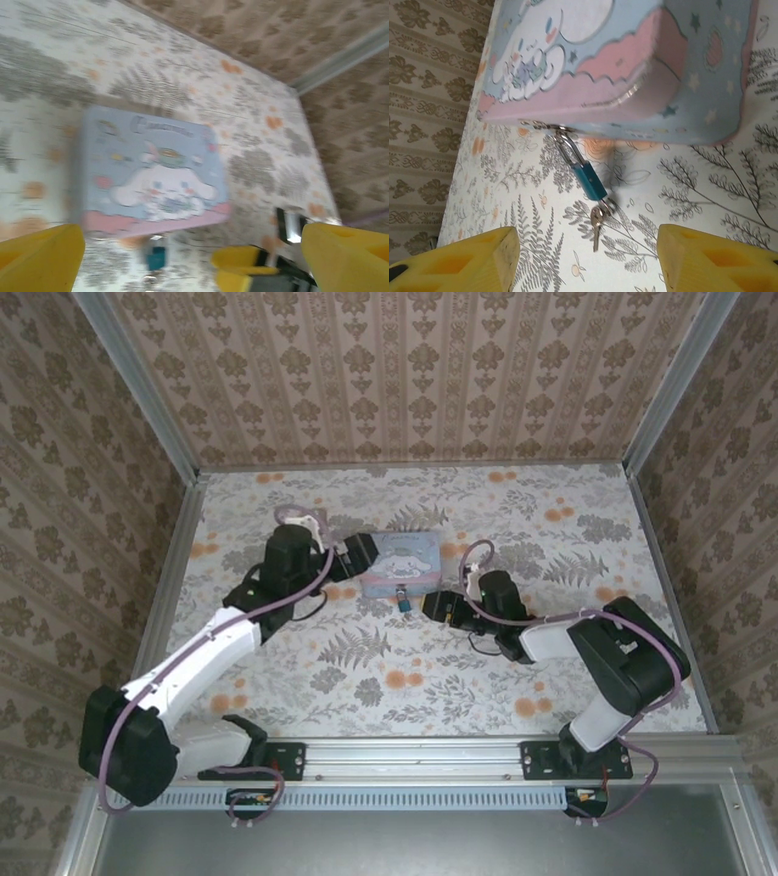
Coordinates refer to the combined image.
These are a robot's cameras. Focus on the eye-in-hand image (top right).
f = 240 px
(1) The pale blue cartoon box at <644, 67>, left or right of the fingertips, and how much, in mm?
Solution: right by 15 millimetres
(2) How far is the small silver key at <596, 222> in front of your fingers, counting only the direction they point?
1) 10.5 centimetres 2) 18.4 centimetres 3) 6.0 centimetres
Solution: 3)
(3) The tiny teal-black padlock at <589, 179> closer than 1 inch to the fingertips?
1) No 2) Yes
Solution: 1)
